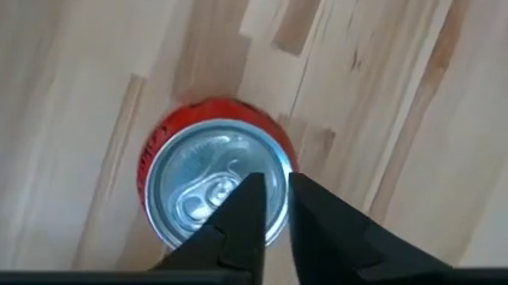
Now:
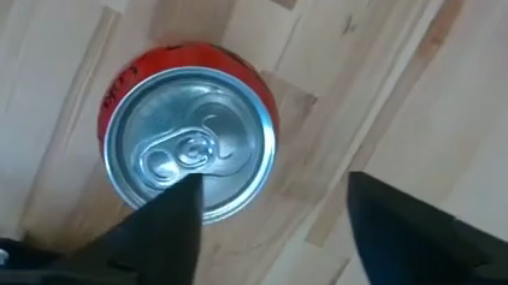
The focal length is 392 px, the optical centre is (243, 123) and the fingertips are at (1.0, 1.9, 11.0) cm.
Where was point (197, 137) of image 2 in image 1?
[224, 180]
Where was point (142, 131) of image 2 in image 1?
[176, 181]
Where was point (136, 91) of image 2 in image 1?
[168, 147]
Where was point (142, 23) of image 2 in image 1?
[166, 84]
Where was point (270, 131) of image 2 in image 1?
[288, 169]
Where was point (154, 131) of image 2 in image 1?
[186, 180]
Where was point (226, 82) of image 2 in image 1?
[245, 130]
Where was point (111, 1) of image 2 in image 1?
[136, 69]
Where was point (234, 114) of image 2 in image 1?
[254, 157]
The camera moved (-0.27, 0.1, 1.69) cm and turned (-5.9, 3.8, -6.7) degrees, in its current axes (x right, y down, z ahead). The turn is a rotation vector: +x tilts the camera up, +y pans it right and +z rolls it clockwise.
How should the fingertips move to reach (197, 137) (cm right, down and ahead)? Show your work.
Same point in image 1: (224, 180)
Lens distortion: small
Corrected for the turn = (224, 180) rotated by (5.9, -3.8, 6.7) degrees = (194, 135)
Shift in x = 194 - 197 = -3 px, too small to triangulate
Depth ~ 12.3 cm
Right of the camera = (x - centre x) * depth / focal length = (197 - 243) * 12.3 / 392 = -1.4 cm
Down from the camera = (y - centre y) * depth / focal length = (137 - 123) * 12.3 / 392 = 0.4 cm
Offset = (right, down, depth) - fingertips = (-1.4, 0.4, 12.3) - (1.0, 1.9, 11.0) = (-2.4, -1.5, 1.3) cm
Between the fingers? no
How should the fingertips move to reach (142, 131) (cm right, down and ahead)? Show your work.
Same point in image 1: (176, 181)
Lens distortion: small
Corrected for the turn = (176, 181) rotated by (5.9, -3.8, 6.7) degrees = (146, 131)
Shift in x = 146 - 142 = 4 px, too small to triangulate
Depth ~ 12.1 cm
Right of the camera = (x - centre x) * depth / focal length = (142 - 243) * 12.1 / 392 = -3.1 cm
Down from the camera = (y - centre y) * depth / focal length = (131 - 123) * 12.1 / 392 = 0.2 cm
Offset = (right, down, depth) - fingertips = (-3.1, 0.2, 12.1) - (1.0, 1.9, 11.0) = (-4.1, -1.7, 1.1) cm
Between the fingers? no
